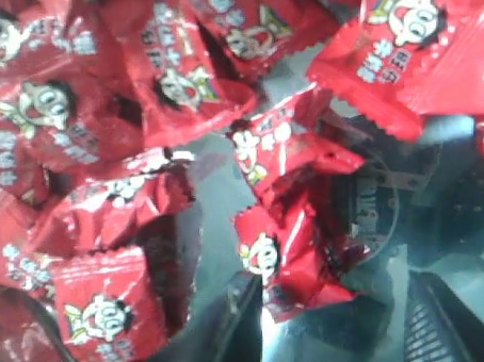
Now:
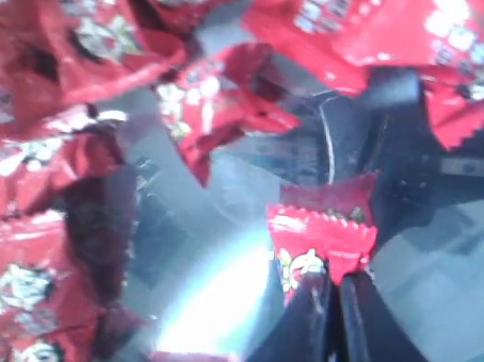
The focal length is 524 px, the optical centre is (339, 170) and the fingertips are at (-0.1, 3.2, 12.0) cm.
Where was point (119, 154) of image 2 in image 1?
[190, 192]
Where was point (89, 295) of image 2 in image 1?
[160, 327]
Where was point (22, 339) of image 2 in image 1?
out of view
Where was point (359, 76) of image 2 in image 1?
[418, 122]
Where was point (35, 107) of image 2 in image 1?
[118, 149]
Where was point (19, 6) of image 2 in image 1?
[107, 57]
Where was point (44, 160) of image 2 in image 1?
[127, 197]
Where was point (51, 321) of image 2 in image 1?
[128, 351]
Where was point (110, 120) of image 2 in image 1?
[181, 161]
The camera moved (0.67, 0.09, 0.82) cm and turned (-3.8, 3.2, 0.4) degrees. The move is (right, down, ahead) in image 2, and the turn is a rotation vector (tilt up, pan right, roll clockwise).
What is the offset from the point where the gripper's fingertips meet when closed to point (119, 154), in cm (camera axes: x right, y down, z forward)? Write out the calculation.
In image 1: (190, 192)
Lens distortion: small
Corrected for the turn = (190, 192) rotated by (3.8, -3.2, -0.4) degrees = (158, 158)
Parallax in x = 158 - 119 = 39 px
Pixels from centre = 158 - 339 = -181 px
Depth = (focal length · move right - pixels from centre · move ahead) / parallax = (524 · 0.67 - (-181) · 0.82) / 39 = (351.08 - (-148.42)) / 39 = 499.5 / 39 = 12.8 cm
Right of the camera = (x - centre x) · depth / focal length = (119 - 339) · 12.8 / 524 = -5.4 cm
Down from the camera = (y - centre y) · depth / focal length = (154 - 170) · 12.8 / 524 = -0.4 cm
Offset = (right, down, depth) - fingertips = (-5.4, -0.4, 12.8) - (-0.1, 3.2, 12.0) = (-5.3, -3.6, 0.8) cm
Between the fingers? no
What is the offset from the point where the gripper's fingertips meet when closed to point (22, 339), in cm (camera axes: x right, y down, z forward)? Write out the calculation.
In image 1: out of view, so can't triangulate
Depth ≈ 14.0 cm
Right of the camera = (x - centre x) · depth / focal length = (22 - 339) · 14.0 / 524 = -8.5 cm
Down from the camera = (y - centre y) · depth / focal length = (339 - 170) · 14.0 / 524 = 4.5 cm
Offset = (right, down, depth) - fingertips = (-8.5, 4.5, 14.0) - (-0.1, 3.2, 12.0) = (-8.4, 1.3, 2.0) cm
Between the fingers? no
